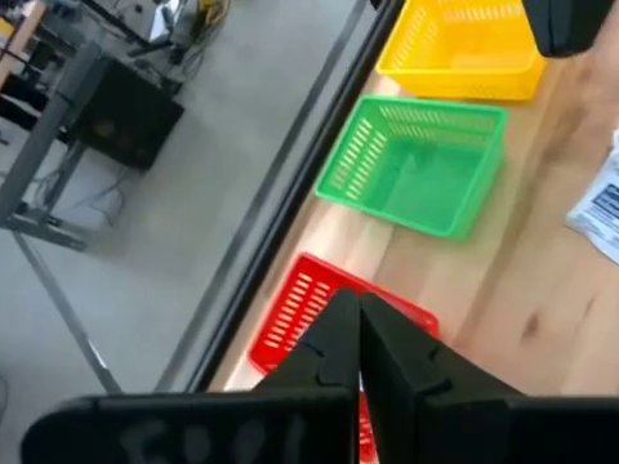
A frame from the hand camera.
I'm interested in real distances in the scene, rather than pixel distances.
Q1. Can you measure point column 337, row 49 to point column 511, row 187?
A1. 1.96 m

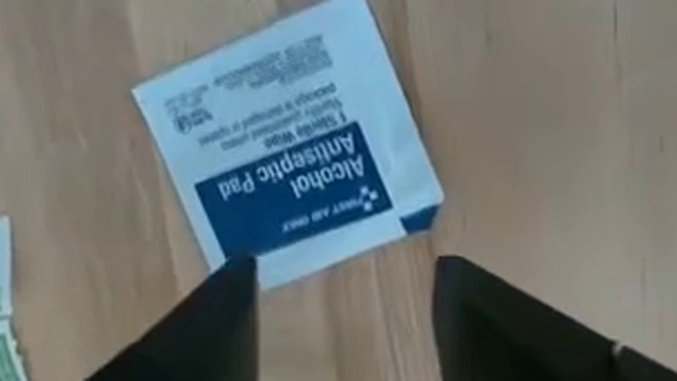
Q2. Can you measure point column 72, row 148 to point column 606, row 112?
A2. 0.11 m

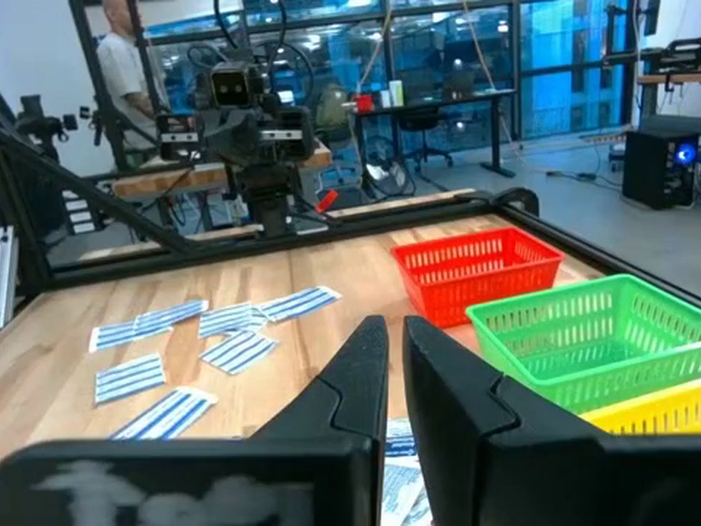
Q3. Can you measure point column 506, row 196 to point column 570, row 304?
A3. 0.42 m

